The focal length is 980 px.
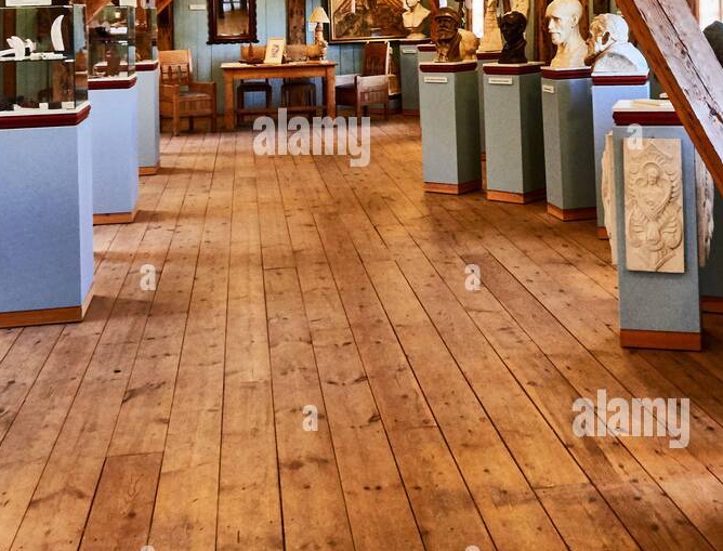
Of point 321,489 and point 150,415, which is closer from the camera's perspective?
point 321,489

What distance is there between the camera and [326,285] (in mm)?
6104

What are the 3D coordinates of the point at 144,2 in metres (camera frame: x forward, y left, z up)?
(11.99, 2.74, 3.44)

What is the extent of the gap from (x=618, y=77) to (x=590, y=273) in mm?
1776

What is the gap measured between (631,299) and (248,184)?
5.79 m

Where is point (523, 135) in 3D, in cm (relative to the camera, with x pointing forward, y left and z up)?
(847, -139, 121)

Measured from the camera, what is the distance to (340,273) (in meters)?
6.39

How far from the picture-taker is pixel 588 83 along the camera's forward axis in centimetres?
772

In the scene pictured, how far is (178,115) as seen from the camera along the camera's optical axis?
1488 cm

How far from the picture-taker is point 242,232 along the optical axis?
25.3 feet

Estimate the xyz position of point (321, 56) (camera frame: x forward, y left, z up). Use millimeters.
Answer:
(15392, 633, 3493)

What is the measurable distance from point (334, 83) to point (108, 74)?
7874 mm

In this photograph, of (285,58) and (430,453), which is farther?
(285,58)

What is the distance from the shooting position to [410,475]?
3.54m

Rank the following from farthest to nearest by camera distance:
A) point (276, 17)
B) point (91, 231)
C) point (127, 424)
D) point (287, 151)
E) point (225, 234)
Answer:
point (276, 17) → point (287, 151) → point (225, 234) → point (91, 231) → point (127, 424)

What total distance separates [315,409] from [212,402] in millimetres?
460

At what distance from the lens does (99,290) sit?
19.9 ft

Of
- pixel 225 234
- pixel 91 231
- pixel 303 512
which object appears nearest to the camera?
pixel 303 512

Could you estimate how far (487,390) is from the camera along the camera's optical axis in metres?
4.33

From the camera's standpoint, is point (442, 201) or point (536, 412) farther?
point (442, 201)

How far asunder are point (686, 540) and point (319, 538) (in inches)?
43.5

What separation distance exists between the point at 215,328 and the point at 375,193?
4.31 meters

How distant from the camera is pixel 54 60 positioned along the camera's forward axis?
514 centimetres
